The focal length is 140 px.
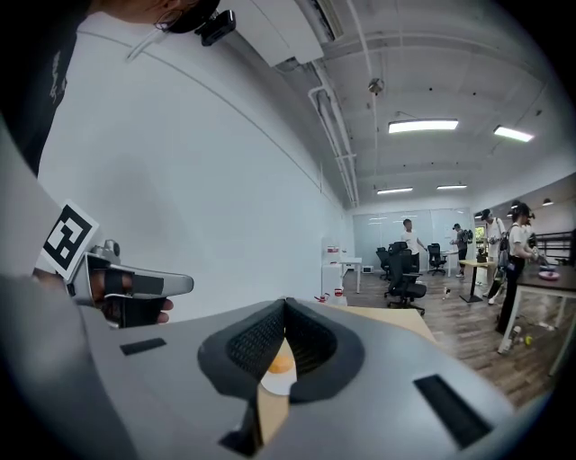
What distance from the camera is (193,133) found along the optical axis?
0.475 metres

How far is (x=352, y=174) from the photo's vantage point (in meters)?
2.586

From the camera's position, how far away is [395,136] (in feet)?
7.109

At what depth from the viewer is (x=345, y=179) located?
9.113ft

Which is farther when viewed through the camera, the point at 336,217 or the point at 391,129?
the point at 336,217

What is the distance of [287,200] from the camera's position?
1226 mm

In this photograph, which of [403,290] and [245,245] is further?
[403,290]

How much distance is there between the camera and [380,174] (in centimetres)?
383.6

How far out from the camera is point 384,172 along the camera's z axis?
3.609m

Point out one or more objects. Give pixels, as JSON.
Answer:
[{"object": "food", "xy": [281, 366]}]

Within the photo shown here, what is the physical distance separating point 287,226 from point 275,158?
60.8 centimetres

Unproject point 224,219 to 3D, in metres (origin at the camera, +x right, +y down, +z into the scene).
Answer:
(-0.328, -0.058, 0.654)

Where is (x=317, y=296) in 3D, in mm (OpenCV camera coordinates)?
(408, 937, 1822)

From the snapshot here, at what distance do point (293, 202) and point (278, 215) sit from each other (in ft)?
1.026

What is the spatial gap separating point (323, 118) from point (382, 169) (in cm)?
350.9

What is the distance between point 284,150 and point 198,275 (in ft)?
4.139

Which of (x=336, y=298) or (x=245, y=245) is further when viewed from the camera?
(x=336, y=298)

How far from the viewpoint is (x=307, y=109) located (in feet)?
5.421
